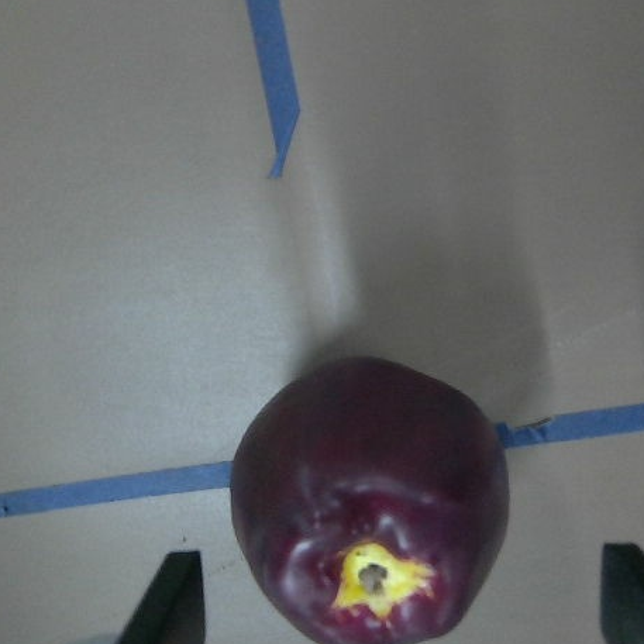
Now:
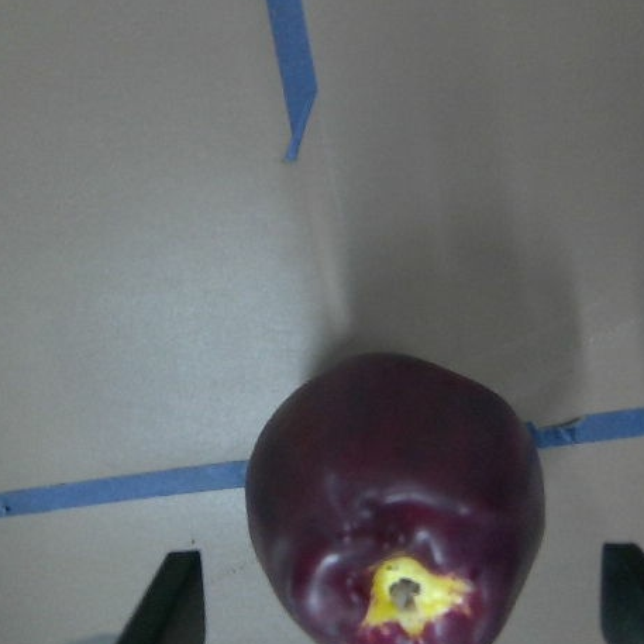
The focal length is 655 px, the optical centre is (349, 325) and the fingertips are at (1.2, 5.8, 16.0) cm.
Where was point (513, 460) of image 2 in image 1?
[478, 452]
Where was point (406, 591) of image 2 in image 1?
[374, 575]
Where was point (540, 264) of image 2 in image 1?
[511, 274]
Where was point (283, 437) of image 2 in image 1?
[263, 436]
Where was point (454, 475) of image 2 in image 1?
[419, 467]
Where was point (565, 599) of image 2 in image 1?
[540, 591]
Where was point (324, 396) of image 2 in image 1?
[302, 398]
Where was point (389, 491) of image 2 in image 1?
[357, 482]
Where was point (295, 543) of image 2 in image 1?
[271, 531]
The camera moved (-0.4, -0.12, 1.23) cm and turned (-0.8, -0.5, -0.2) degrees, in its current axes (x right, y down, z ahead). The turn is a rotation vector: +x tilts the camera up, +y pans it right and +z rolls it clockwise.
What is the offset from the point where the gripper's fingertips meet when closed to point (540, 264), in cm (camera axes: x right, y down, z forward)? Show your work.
In image 1: (511, 274)
Lens distortion: small
Corrected for the turn = (511, 274) rotated by (0.8, 0.5, 0.2) degrees = (517, 265)
Disparity in x = 517 - 540 = -23 px
Pixels from centre = 517 - 349 = 168 px
Depth = (focal length * move right - pixels from centre * move ahead) / disparity = (655 * (-0.4) - 168 * 1.23) / (-23) = (-262 - 206.64) / (-23) = -468.64 / (-23) = 20.4 cm
Right of the camera = (x - centre x) * depth / focal length = (540 - 349) * 20.4 / 655 = 5.9 cm
Down from the camera = (y - centre y) * depth / focal length = (264 - 325) * 20.4 / 655 = -1.9 cm
Offset = (right, down, depth) - fingertips = (5.9, -1.9, 20.4) - (1.2, 5.8, 16.0) = (4.7, -7.7, 4.4) cm
Between the fingers? no
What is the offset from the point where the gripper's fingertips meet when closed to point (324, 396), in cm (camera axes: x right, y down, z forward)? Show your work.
In image 1: (302, 398)
Lens distortion: small, but there's too little parallax to triangulate reliably
Depth by eye ~ 16.6 cm
Right of the camera = (x - centre x) * depth / focal length = (324 - 349) * 16.6 / 655 = -0.6 cm
Down from the camera = (y - centre y) * depth / focal length = (396 - 325) * 16.6 / 655 = 1.8 cm
Offset = (right, down, depth) - fingertips = (-0.6, 1.8, 16.6) - (1.2, 5.8, 16.0) = (-1.8, -4.0, 0.6) cm
Between the fingers? no
